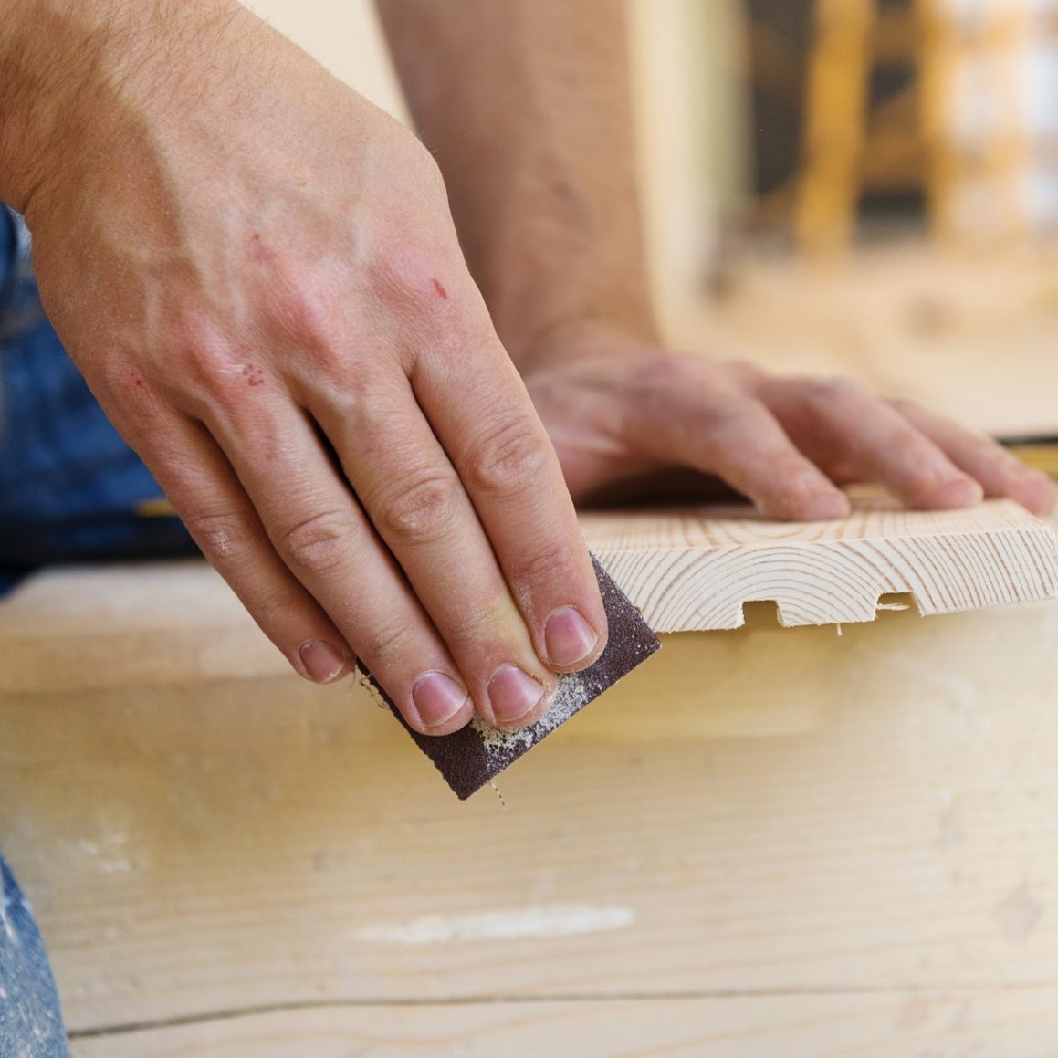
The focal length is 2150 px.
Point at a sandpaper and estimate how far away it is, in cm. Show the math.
Pixel: (573, 693)
Endpoints: (438, 769), (646, 623)
Span in the image = sqrt((646 - 438)**2 + (769 - 623)**2) = 254 px
Real span ~ 6.0 cm
Depth = focal length * real span / span in the image = 2150 * 6.0 / 254 = 50.8 cm
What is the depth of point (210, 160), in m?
0.454
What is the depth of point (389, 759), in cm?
59.1
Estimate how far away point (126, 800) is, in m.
0.594
